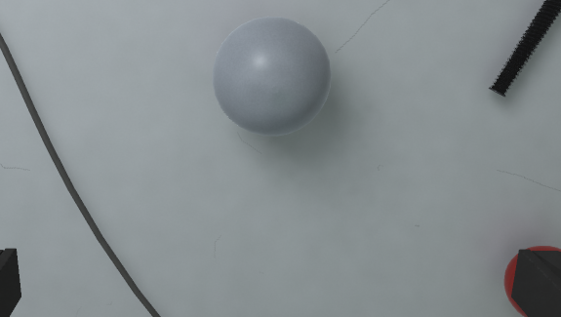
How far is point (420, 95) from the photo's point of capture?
31.9cm

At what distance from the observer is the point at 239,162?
0.324m

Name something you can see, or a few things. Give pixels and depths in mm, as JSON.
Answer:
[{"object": "bolt", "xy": [541, 22], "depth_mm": 300}]

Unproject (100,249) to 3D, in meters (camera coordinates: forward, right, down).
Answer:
(0.335, -0.103, 0.052)

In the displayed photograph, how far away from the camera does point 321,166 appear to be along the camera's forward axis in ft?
1.077

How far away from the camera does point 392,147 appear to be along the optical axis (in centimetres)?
32.8

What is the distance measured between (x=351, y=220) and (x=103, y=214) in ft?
0.461

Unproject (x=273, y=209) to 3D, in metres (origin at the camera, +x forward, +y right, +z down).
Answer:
(0.335, -0.004, 0.029)

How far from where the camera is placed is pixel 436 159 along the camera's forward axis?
1.089ft

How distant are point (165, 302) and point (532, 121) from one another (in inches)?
9.08

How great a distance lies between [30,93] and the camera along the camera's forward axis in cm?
30.3

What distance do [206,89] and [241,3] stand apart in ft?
0.158

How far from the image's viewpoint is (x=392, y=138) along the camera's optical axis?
32.6 cm

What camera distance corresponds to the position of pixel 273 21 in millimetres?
264
